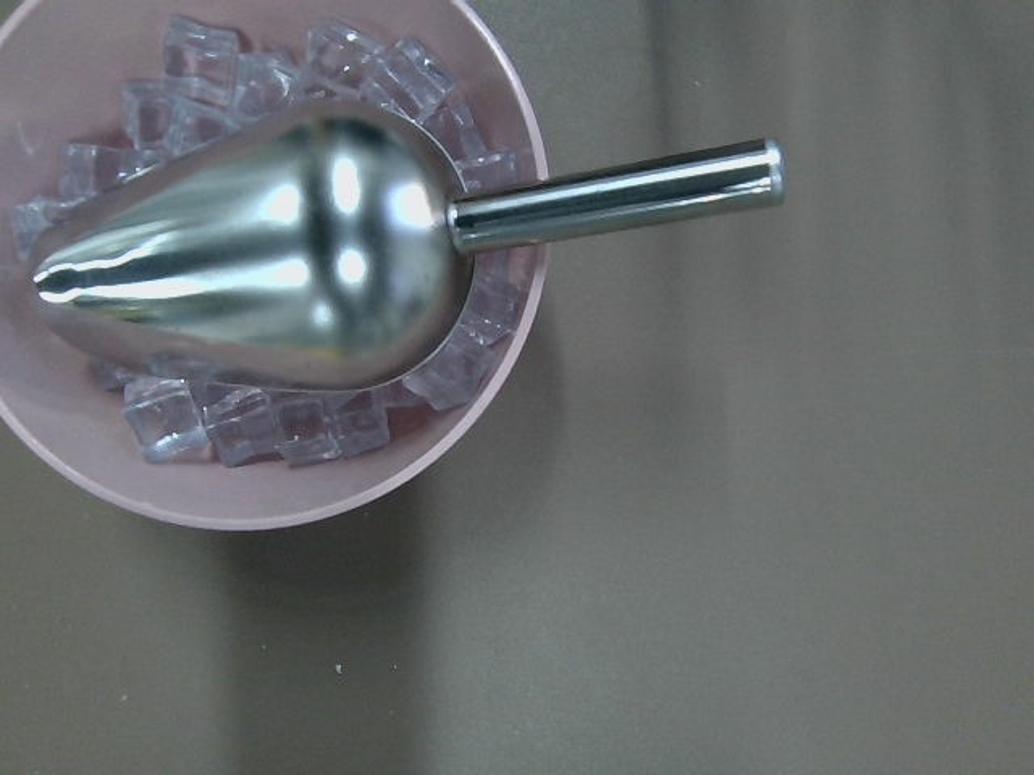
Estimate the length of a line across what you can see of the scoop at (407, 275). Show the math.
True size: about 7.8 cm
Edge pixels: (407, 121), (407, 370)
Size in pixels = 370 - 121 = 249 px
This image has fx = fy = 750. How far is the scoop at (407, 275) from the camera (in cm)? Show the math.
Distance = focal length * true size / size in pixels = 750 * 7.8 / 249 = 23.5 cm
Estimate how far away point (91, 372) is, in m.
0.280
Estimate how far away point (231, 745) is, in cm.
33.6
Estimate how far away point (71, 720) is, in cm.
33.7
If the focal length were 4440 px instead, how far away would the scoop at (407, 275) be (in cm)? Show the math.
Distance = focal length * true size / size in pixels = 4440 * 7.8 / 249 = 139.1 cm
